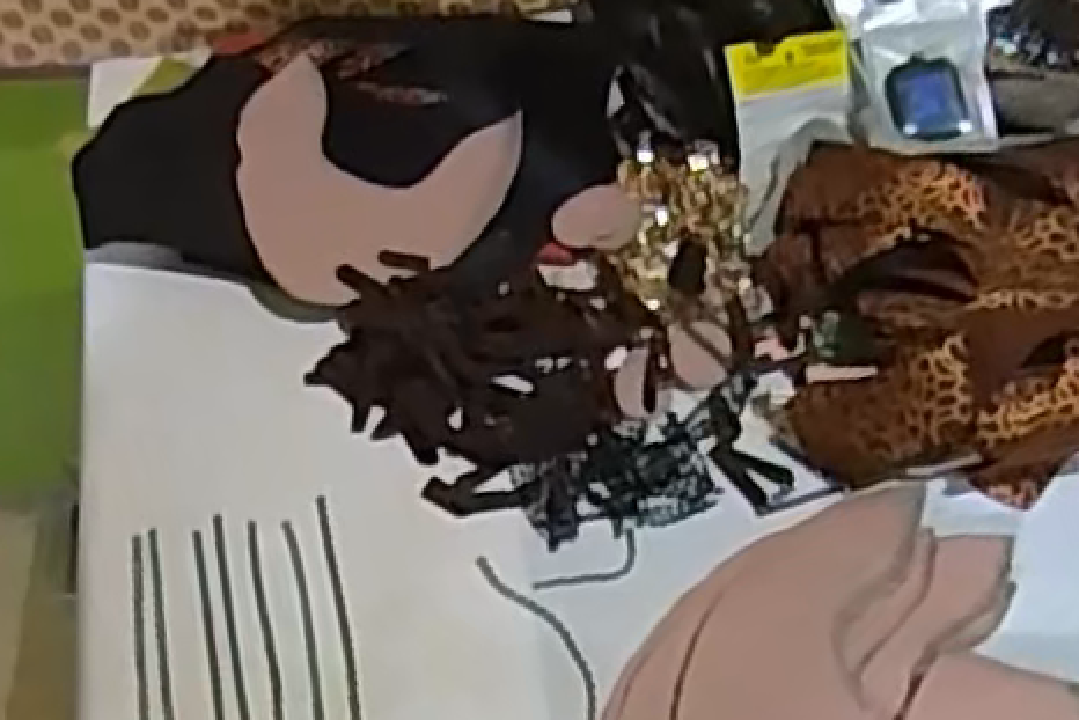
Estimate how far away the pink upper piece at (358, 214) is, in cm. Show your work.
Edge pixels: (235, 173), (517, 173)
True size ≈ 16.3 cm
Apparent size = 517 − 235 = 282 px
Focal length ≈ 1430 px
Depth = focal length × true size ÷ apparent size = 1430 × 16.3 ÷ 282 = 82.7 cm
